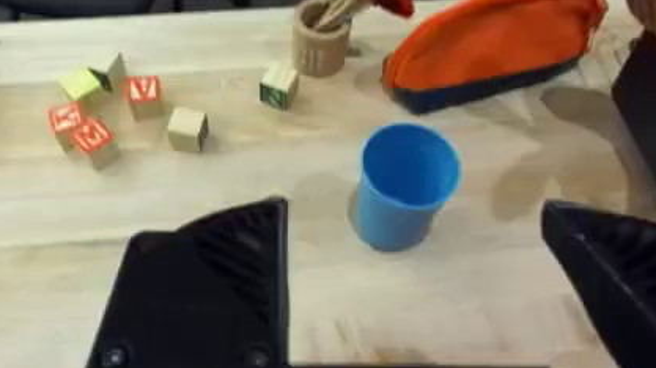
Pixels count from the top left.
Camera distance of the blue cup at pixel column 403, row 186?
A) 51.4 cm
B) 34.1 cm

A

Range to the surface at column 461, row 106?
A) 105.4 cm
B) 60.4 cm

B

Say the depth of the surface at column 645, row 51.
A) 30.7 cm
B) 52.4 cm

B

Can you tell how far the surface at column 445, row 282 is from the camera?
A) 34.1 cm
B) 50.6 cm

B

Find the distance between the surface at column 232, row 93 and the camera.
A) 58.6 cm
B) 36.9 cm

A

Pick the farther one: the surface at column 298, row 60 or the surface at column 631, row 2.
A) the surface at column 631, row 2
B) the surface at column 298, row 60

B

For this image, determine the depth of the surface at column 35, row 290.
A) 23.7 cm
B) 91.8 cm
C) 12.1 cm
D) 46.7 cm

D

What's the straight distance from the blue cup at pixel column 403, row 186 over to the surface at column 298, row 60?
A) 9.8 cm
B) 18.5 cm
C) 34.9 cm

B

